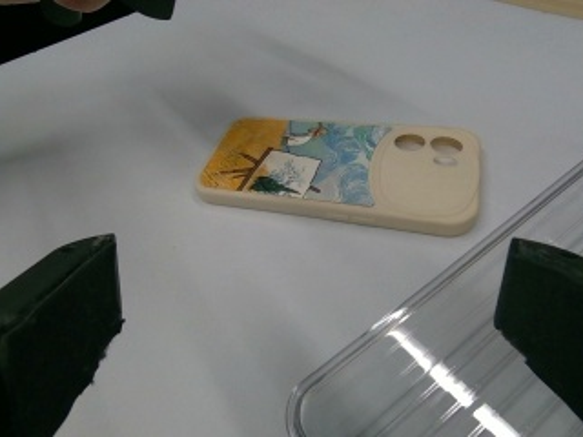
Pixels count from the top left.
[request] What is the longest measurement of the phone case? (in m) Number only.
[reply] 0.163
